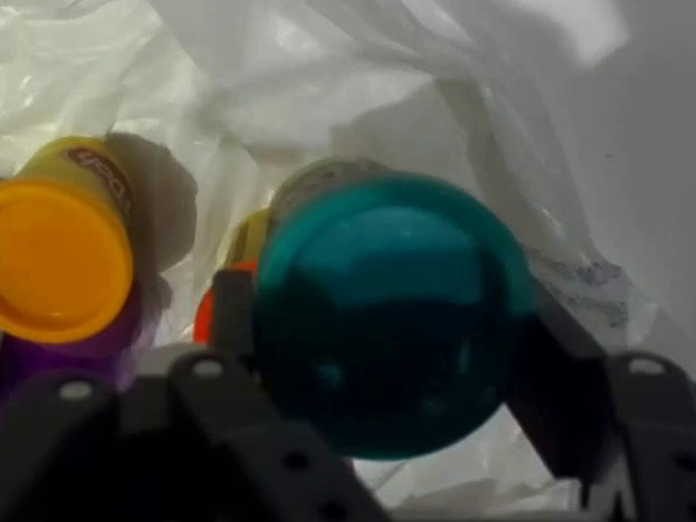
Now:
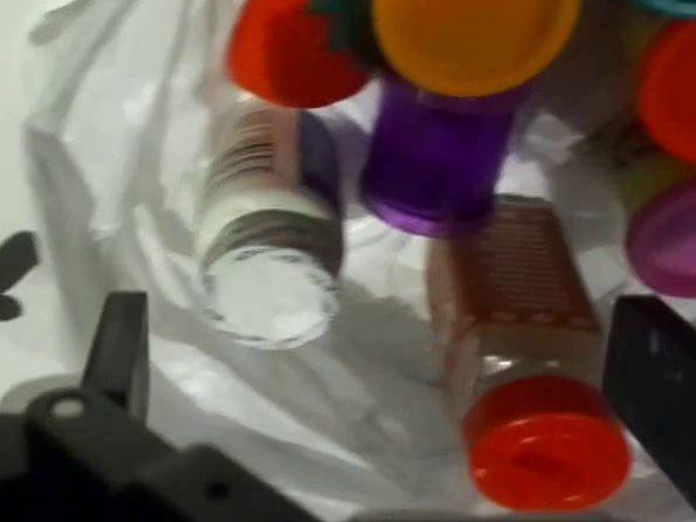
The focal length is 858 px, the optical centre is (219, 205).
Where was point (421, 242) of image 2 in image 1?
hidden
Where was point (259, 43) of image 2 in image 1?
out of view
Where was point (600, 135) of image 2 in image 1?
hidden
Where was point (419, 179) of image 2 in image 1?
hidden
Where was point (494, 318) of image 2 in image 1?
out of view
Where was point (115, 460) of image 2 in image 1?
on the gripper
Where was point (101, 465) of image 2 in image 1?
on the gripper
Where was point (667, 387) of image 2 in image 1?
on the gripper
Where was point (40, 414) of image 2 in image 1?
on the gripper
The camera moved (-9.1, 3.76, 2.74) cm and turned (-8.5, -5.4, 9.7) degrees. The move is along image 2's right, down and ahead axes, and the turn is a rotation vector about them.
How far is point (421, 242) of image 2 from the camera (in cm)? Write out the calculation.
In image 1: hidden, so can't triangulate
Depth by eye ≈ 32.7 cm
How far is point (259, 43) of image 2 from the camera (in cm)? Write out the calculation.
In image 1: out of view, so can't triangulate
Depth by eye ≈ 25.0 cm
